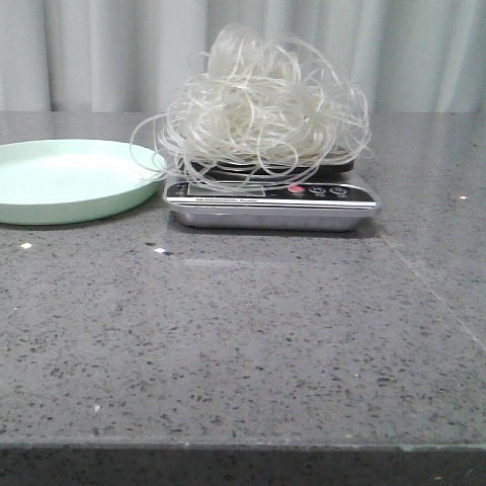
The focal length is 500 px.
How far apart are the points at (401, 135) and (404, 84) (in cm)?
8.2
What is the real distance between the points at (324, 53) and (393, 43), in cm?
11.3
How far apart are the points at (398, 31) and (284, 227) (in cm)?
62.8
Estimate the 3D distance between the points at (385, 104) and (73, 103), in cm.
51.2
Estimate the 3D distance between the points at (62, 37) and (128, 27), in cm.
10.6
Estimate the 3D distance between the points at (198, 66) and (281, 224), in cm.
47.1
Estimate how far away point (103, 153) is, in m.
0.494
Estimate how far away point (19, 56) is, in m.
0.734
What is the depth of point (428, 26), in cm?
77.8
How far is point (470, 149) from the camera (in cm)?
84.5
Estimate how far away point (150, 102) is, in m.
0.829
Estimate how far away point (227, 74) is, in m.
0.369
